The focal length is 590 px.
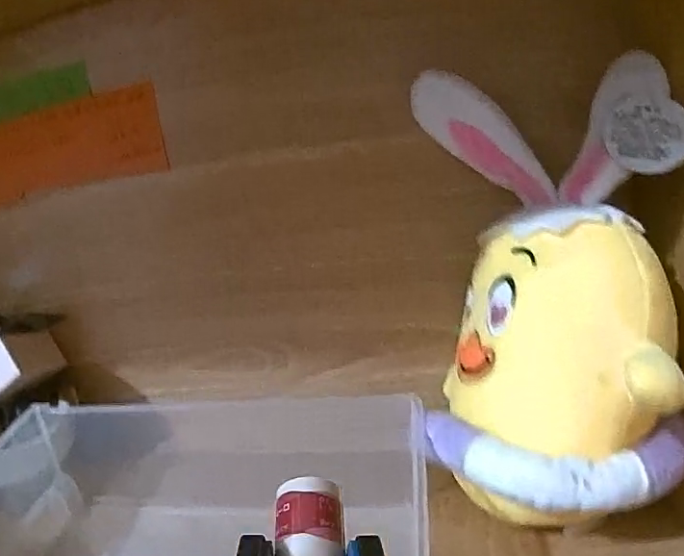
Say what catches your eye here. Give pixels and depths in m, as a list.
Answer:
- yellow chick plush (573, 388): 0.261 m
- slim red-and-white tube (311, 542): 0.109 m

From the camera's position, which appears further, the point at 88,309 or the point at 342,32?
the point at 88,309

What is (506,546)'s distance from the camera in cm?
30.3

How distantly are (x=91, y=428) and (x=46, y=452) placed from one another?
0.04 metres

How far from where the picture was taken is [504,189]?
1.283 ft

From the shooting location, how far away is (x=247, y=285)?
1.385 feet

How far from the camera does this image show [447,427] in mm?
291

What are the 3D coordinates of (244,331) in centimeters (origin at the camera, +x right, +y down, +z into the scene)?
(-7.1, 3.9, 43.2)

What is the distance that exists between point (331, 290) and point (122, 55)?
22.5 cm

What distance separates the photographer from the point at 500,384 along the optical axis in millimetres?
285

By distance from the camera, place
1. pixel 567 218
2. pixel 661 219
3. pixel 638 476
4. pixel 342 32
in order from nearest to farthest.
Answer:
1. pixel 638 476
2. pixel 567 218
3. pixel 661 219
4. pixel 342 32

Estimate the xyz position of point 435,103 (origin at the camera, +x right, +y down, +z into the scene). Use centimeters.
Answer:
(5.9, -11.2, 36.3)

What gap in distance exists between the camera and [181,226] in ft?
1.35

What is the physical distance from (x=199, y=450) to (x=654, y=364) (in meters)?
0.27

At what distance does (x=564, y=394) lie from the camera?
26.2 cm

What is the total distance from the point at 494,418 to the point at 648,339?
87 mm

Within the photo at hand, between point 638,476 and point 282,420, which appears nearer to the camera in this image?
point 638,476

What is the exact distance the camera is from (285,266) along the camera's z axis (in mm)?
418
